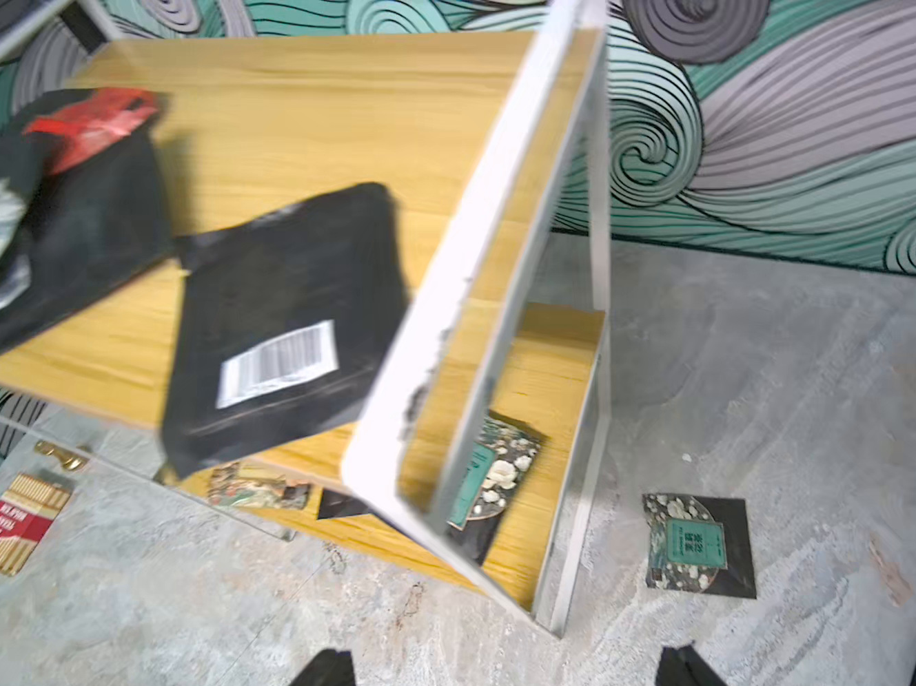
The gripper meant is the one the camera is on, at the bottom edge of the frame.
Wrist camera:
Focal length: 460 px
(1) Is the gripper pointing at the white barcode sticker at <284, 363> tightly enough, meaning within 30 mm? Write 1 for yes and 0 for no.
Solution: 0
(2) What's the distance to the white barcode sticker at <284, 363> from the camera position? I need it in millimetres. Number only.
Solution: 132
